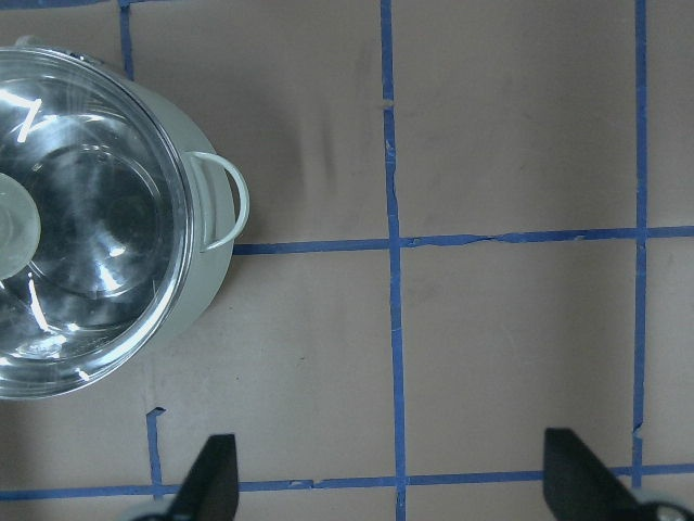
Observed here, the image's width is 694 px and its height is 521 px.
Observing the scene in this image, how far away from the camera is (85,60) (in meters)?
0.350

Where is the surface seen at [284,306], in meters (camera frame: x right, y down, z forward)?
(-0.066, 0.048, 0.483)

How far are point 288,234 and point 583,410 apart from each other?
1.100 ft

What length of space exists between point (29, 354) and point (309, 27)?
1.182 feet

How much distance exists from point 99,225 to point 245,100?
172 millimetres

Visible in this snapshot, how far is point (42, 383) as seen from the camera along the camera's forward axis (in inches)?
14.00

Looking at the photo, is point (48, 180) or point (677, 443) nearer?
point (48, 180)

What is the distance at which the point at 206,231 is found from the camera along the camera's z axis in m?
0.363

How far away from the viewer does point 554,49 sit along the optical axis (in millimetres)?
460

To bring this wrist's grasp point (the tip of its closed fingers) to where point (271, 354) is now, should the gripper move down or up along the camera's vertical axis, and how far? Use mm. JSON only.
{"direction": "down", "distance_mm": 34}

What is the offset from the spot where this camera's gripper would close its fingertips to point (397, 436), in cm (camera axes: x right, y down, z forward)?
(3.2, 11.7, 33.4)

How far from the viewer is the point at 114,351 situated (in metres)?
0.357

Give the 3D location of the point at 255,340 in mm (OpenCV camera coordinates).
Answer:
(-95, 81, 486)

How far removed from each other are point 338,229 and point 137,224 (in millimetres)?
179

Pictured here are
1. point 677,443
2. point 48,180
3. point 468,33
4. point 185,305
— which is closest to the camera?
point 185,305

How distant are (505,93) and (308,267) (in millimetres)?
245

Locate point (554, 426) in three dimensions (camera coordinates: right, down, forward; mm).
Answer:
(198, 166, 492)

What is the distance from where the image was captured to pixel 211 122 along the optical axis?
46.8 cm

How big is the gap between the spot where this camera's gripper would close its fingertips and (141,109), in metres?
0.293

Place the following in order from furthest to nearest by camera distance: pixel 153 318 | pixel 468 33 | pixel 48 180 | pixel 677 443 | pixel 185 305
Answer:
pixel 677 443, pixel 468 33, pixel 48 180, pixel 185 305, pixel 153 318

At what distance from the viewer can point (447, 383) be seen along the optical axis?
489 millimetres

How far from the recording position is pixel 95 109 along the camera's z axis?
1.346 ft

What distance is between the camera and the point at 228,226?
402 millimetres

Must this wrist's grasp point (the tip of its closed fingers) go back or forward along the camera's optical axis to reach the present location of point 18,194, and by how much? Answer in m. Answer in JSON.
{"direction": "forward", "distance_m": 0.152}

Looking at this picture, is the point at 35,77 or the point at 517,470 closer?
the point at 35,77

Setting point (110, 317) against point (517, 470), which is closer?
point (110, 317)

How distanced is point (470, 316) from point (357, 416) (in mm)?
147
